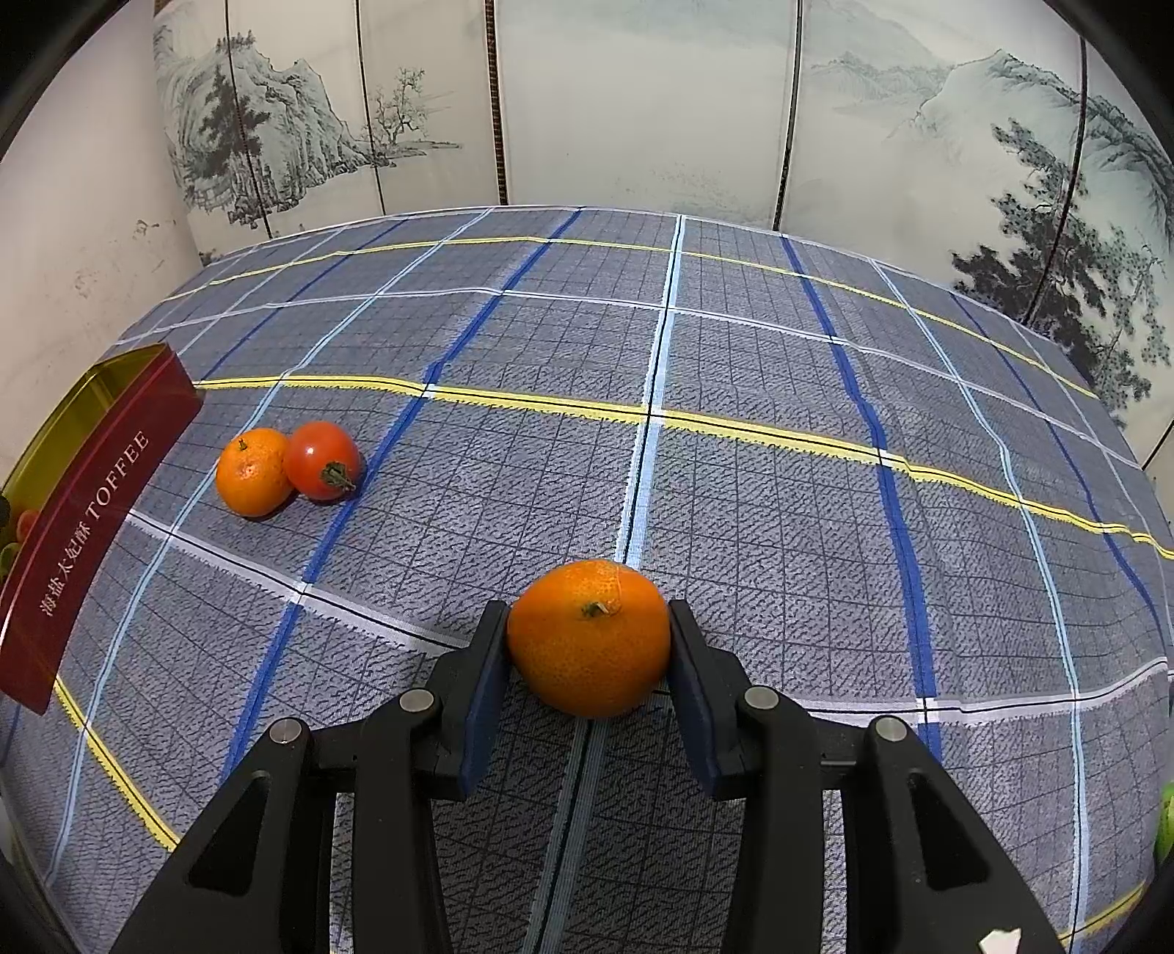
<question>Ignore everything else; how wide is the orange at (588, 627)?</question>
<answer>about 37 millimetres</answer>
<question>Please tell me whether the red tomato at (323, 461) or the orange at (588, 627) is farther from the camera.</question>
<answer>the red tomato</answer>
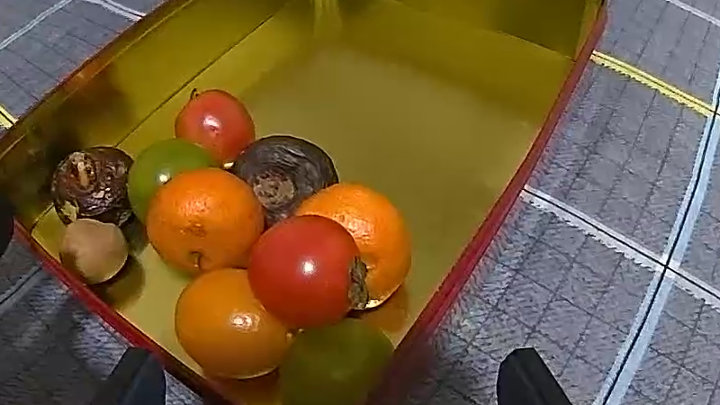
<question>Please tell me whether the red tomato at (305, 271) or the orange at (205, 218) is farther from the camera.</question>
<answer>the orange</answer>
